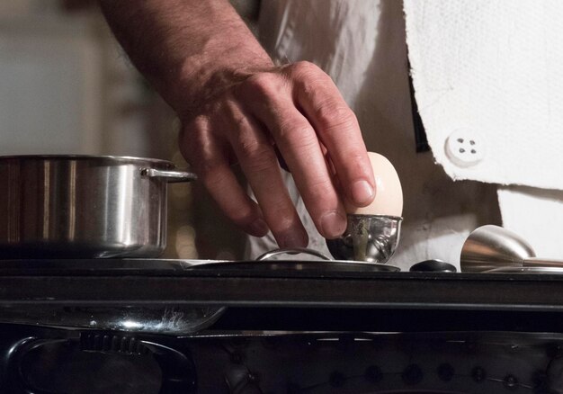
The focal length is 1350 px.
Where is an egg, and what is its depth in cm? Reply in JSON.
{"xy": [382, 190], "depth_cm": 86.6}
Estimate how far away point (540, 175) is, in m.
1.089
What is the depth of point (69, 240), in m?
0.766
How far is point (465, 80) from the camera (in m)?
1.109
